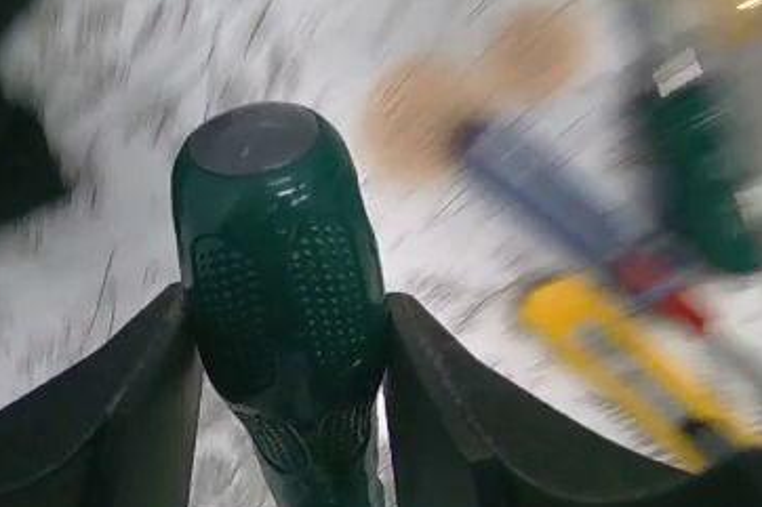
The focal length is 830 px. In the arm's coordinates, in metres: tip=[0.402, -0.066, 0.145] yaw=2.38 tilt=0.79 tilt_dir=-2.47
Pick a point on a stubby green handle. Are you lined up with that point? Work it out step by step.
Stubby green handle: pixel (281, 268)
Going straight down, the gripper lands at: (291, 307)
Offset right in the picture ≈ -0.005 m
Offset up in the picture ≈ 0.011 m
Picture right, in the arm's axes = (cos(yaw), sin(yaw)) = (cos(2.38), sin(2.38)) = (-0.724, 0.690)
Picture up, in the arm's axes = (-sin(yaw), cos(yaw)) = (-0.690, -0.724)
Move = offset right · picture right + offset up · picture up = -0.005 · (-0.724, 0.690) + 0.011 · (-0.690, -0.724) = (-0.004, -0.011) m
New position = tip + move = (0.402, -0.066) + (-0.004, -0.011) = (0.398, -0.077) m
Distance to move = √((-0.004)² + (-0.011)²) = 0.012 m
Lined up (within 0.02 m)? 0.012 < 0.02, so yes
